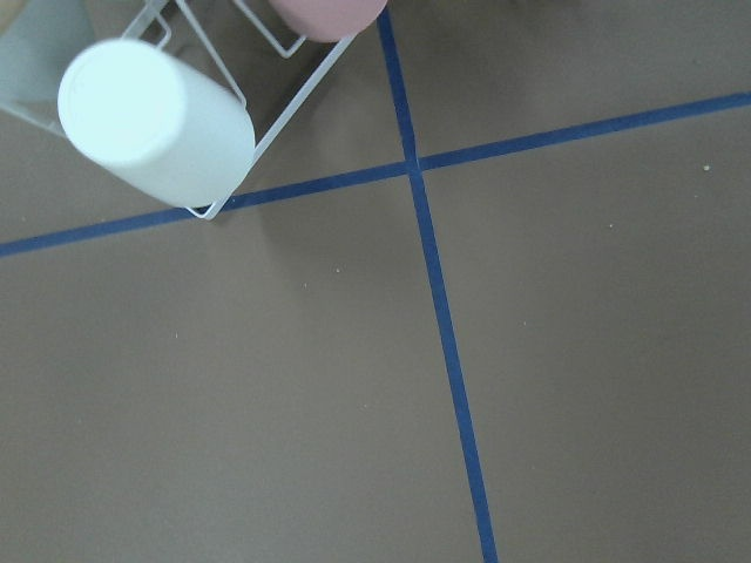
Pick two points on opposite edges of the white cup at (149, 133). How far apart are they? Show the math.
Actual size ≈ 5.9 cm
Endpoints: (123, 178), (188, 67)
Apparent size = sqrt((188 - 123)^2 + (178 - 67)^2) = 129 px
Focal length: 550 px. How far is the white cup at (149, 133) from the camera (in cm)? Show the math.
Distance from the camera = focal length * actual size / apparent size = 550 * 5.9 / 129 = 25.2 cm
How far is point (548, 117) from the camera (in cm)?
38.0
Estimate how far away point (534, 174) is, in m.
0.380
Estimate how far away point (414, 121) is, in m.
0.385
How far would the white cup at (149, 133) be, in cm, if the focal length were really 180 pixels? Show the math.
Distance from the camera = focal length * actual size / apparent size = 180 * 5.9 / 129 = 8.2 cm
